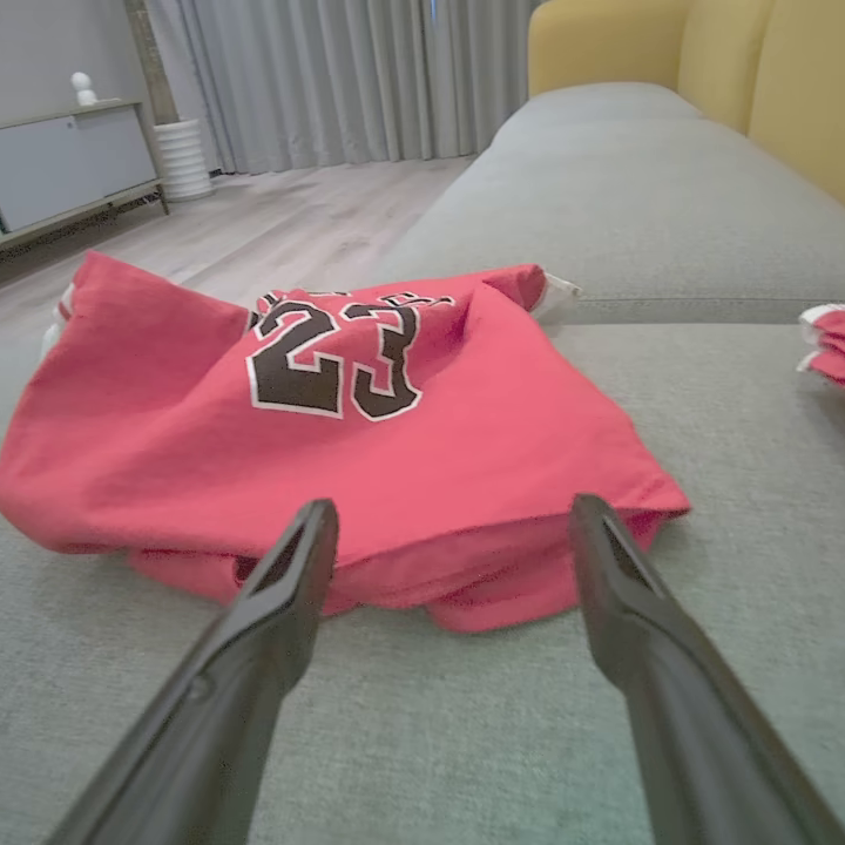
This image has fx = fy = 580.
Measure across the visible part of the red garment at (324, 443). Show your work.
Physical span ≈ 24.2 cm
Edges: (8, 434), (647, 453)
Span in the image = √((647 − 8)² + (453 − 434)²) = 639 px
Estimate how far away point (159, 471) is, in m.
0.209
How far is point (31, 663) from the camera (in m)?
0.190
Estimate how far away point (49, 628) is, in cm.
20.0
